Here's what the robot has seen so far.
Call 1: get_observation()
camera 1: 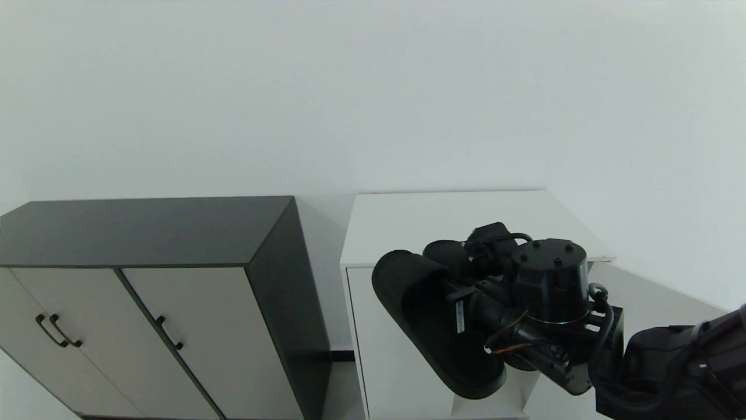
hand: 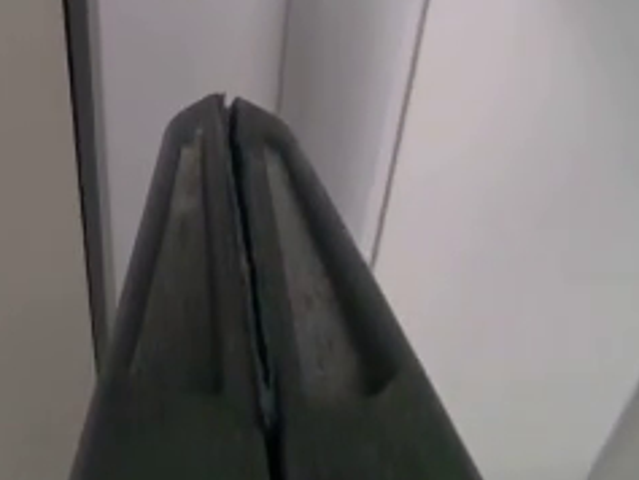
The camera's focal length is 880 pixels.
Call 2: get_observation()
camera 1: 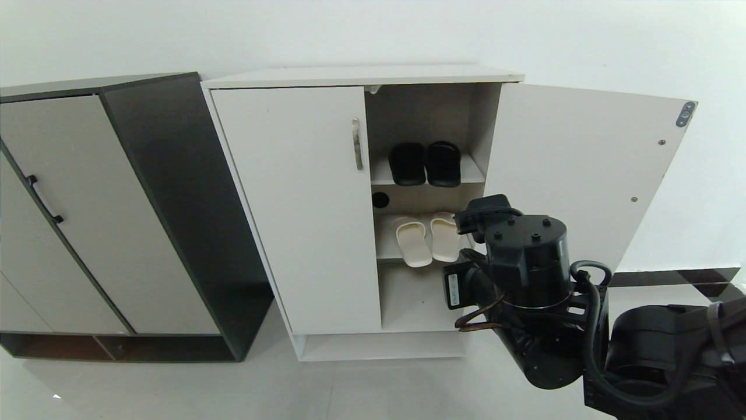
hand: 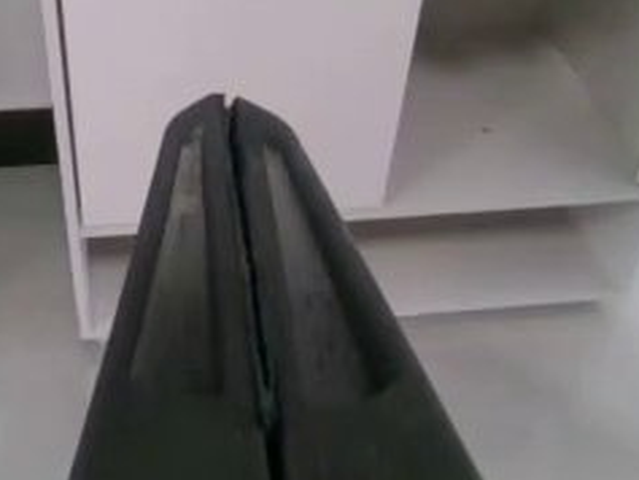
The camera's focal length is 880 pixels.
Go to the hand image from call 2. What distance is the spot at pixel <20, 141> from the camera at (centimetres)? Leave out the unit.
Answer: 89.5
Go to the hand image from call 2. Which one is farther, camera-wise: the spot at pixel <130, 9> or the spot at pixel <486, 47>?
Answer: spot at pixel <486, 47>
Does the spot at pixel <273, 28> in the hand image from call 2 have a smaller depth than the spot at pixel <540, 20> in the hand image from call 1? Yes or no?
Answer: No
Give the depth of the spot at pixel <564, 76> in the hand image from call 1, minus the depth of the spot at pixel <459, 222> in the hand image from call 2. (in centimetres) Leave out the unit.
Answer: -33.8
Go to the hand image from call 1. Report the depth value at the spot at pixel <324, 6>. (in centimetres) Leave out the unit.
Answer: 62.9
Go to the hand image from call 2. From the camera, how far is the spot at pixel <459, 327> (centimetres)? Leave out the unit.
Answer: 83.6
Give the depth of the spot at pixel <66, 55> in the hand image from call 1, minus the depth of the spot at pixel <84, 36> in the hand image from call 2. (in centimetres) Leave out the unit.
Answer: -12.2
